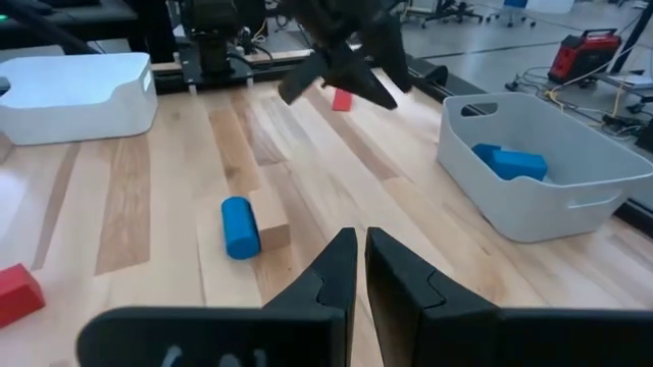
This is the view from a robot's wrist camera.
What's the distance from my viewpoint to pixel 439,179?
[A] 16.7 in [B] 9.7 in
A
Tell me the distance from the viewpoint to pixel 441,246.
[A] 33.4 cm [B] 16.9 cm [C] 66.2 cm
A
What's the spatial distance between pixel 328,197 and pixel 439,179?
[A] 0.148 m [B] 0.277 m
A
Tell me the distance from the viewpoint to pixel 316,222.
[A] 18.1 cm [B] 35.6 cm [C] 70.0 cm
B
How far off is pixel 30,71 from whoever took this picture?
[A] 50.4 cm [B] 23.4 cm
A
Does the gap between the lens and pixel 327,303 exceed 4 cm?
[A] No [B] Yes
B
